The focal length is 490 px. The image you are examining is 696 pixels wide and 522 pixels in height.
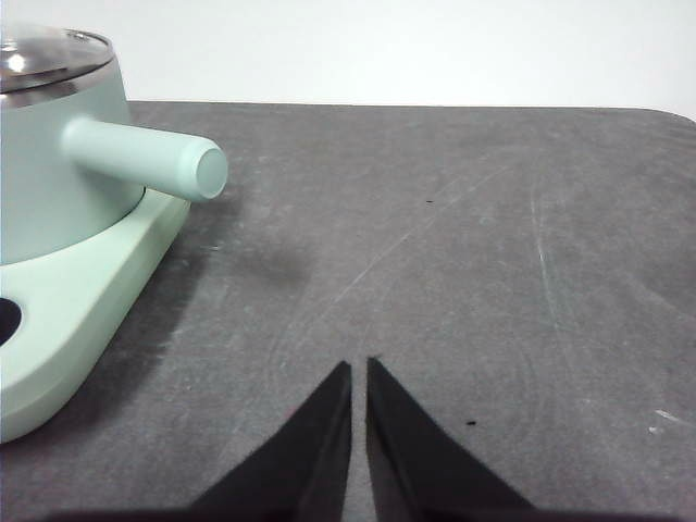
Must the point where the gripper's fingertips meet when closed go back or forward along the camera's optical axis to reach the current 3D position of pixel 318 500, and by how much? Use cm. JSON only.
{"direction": "back", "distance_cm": 4.6}

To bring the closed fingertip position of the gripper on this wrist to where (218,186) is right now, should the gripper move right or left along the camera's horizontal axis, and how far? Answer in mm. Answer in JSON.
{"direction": "left", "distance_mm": 71}

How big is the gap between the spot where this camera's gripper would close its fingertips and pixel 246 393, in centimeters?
15.8

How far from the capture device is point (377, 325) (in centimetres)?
30.9

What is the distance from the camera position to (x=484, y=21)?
626 mm

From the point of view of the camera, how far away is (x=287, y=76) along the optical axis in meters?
0.666

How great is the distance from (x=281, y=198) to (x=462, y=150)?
226 millimetres

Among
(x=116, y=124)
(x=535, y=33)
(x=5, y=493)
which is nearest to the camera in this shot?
(x=5, y=493)

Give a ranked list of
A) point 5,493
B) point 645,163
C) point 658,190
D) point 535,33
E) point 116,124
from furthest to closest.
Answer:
point 535,33
point 645,163
point 658,190
point 116,124
point 5,493

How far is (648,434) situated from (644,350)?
0.065 metres

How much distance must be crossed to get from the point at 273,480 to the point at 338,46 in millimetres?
651

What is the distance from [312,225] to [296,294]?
0.092 metres

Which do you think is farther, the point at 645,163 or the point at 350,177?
the point at 645,163

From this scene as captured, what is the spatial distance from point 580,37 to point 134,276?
620mm

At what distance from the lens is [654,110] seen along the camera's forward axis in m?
0.685

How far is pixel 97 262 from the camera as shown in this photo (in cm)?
26.6

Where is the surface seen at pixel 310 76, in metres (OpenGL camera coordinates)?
(-0.063, 0.248, -0.666)

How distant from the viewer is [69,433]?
0.240 meters

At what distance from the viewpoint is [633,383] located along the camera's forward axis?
0.274 meters

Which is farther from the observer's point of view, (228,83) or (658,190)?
(228,83)

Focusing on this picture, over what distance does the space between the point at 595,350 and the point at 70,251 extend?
30.7cm

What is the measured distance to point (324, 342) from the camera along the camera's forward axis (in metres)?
0.296

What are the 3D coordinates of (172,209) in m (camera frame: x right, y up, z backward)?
(-0.123, 0.033, -0.328)

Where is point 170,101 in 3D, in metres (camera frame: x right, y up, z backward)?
(-0.257, 0.218, -0.679)

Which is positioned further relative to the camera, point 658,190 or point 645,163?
point 645,163

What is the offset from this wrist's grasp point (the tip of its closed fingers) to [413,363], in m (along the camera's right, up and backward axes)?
(0.032, -0.031, -0.159)

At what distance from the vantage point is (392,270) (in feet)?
1.178
